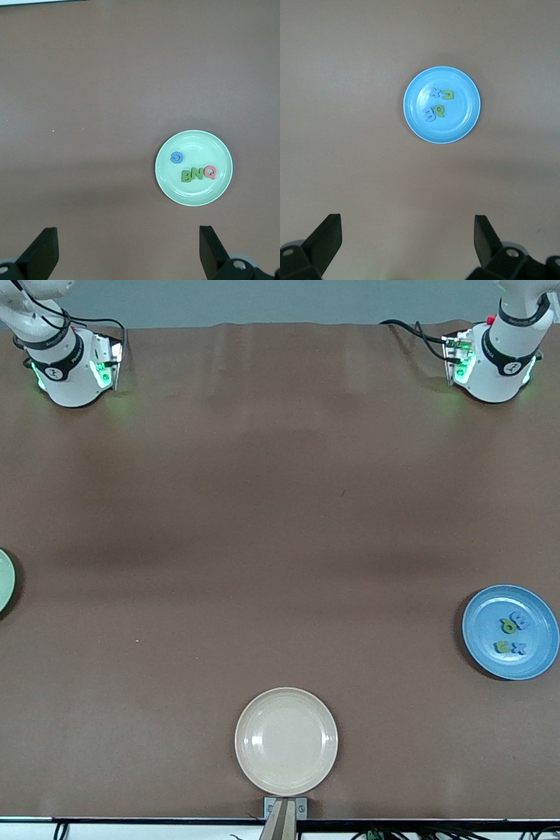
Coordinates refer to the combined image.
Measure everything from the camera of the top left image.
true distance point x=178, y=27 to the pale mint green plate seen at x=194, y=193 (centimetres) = 43.5
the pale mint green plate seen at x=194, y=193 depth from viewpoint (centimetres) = 62.9
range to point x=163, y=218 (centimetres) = 64.6
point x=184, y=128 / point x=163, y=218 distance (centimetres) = 24.8
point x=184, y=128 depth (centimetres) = 63.1
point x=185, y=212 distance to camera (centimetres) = 64.0
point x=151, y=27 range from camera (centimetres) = 62.4
